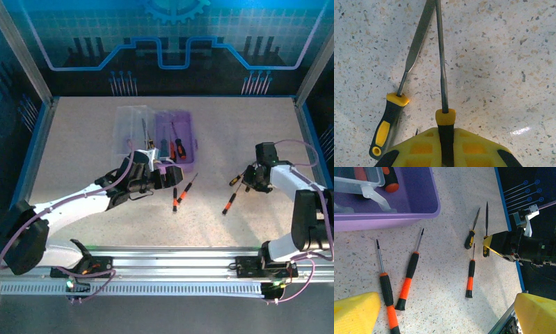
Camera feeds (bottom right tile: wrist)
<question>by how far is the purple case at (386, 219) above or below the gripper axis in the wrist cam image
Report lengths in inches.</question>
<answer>up 1.5</answer>
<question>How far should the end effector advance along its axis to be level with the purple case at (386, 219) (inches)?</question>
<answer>2.9</answer>
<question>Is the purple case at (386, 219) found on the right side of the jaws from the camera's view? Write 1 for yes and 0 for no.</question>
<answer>0</answer>
